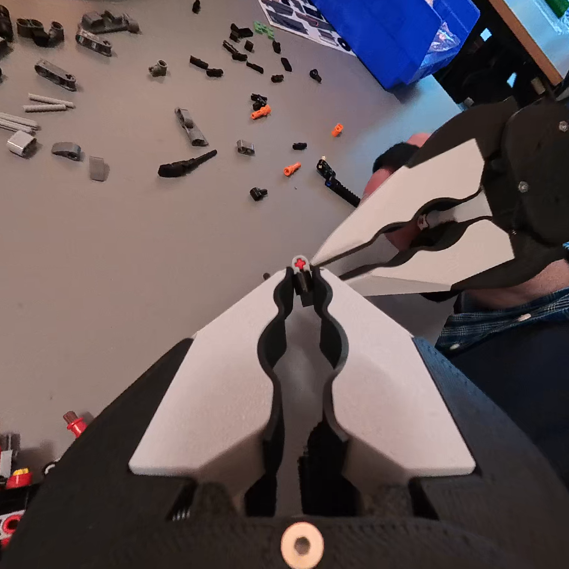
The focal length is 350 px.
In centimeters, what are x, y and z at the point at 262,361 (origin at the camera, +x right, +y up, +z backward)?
(-0.5, -2.0, -8.6)

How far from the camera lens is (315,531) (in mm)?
48

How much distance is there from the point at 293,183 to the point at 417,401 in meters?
0.28

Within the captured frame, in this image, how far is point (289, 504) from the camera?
200 mm

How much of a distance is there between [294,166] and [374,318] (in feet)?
0.85

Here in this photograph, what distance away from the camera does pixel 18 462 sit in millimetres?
157

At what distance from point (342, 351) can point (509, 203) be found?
0.15m

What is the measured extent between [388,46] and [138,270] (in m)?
0.46

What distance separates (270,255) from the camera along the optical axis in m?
0.28

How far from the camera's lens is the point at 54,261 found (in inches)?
8.02

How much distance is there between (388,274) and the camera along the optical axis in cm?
15.7

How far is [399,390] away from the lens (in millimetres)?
76

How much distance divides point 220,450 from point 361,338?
0.05 meters

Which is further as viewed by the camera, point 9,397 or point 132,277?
point 132,277

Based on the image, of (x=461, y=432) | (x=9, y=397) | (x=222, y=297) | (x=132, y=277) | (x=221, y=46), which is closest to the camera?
(x=461, y=432)

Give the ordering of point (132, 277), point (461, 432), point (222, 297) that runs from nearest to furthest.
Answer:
point (461, 432), point (132, 277), point (222, 297)

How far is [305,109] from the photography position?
1.288 ft

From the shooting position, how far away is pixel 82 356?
18.8 cm

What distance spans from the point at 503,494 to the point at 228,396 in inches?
2.19

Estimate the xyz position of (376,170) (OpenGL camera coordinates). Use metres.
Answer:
(0.062, 0.076, -0.234)

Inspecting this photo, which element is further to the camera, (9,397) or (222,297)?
(222,297)

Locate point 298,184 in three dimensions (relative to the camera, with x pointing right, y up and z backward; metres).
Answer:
(0.014, 0.093, -0.333)
